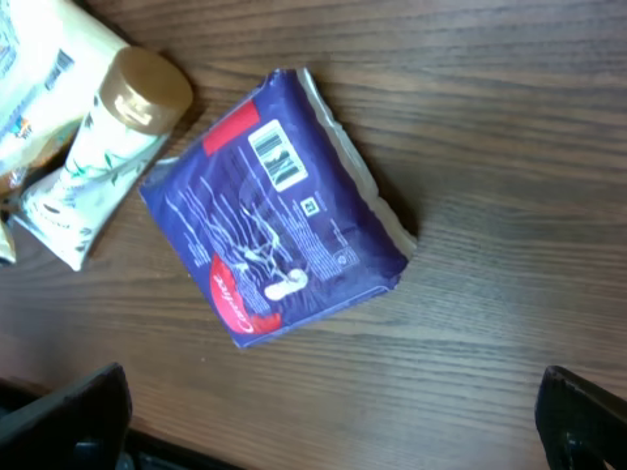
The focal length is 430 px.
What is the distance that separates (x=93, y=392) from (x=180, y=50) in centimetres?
25.0

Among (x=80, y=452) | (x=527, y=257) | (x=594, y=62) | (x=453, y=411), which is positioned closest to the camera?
(x=80, y=452)

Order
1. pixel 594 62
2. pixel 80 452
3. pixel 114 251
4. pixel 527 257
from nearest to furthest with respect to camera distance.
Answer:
1. pixel 80 452
2. pixel 594 62
3. pixel 527 257
4. pixel 114 251

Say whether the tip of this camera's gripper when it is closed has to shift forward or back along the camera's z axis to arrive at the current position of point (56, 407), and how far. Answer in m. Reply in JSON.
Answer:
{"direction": "back", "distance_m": 0.021}

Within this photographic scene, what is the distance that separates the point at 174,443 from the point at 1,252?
0.252 meters

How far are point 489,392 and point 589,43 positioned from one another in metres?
0.219

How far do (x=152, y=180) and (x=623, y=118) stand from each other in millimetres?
257

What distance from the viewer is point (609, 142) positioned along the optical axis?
0.208 m

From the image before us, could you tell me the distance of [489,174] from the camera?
23.5 centimetres

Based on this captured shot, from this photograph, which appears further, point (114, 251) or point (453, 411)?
point (114, 251)

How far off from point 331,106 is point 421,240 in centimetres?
10.0

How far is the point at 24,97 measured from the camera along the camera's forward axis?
0.290 meters

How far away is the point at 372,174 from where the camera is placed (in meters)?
0.260

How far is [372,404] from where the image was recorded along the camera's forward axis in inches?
12.86

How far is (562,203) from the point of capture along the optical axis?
0.226 metres

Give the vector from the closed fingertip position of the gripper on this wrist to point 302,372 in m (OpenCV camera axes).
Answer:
(-0.012, 0.076, 0.247)

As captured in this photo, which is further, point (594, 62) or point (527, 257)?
point (527, 257)

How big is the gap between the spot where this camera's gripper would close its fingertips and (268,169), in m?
0.143

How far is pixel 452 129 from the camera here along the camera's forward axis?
9.19 inches

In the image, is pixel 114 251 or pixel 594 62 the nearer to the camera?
pixel 594 62

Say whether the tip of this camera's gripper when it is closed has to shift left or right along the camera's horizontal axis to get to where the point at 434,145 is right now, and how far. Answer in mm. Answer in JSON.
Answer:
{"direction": "right", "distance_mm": 66}

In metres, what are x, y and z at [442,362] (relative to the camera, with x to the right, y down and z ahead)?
(0.090, 0.088, 0.291)

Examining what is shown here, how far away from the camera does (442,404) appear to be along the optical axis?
303mm

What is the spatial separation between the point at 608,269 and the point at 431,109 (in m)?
0.134

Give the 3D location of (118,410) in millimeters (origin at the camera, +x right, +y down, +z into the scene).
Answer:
(-42, 38, 93)

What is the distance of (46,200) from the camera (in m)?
0.310

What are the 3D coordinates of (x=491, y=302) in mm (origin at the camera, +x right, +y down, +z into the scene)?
(112, 42, 262)
